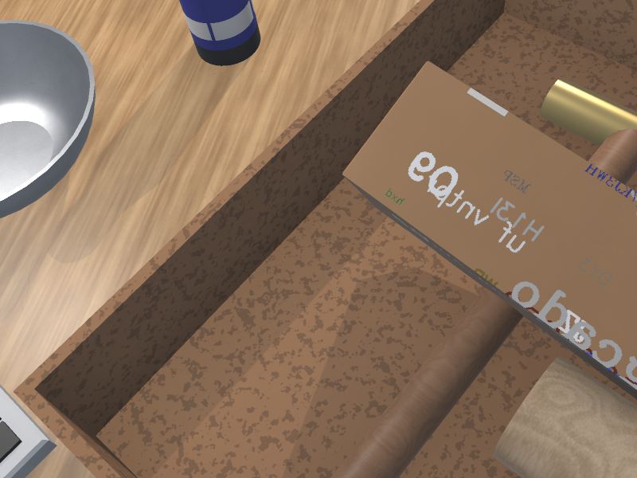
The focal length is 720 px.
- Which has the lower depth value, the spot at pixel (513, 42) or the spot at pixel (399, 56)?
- The spot at pixel (399, 56)
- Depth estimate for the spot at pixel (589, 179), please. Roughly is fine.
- 0.31 metres
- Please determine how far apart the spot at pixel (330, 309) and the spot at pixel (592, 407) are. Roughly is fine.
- 0.15 metres
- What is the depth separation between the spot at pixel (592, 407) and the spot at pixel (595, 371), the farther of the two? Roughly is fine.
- 0.06 metres
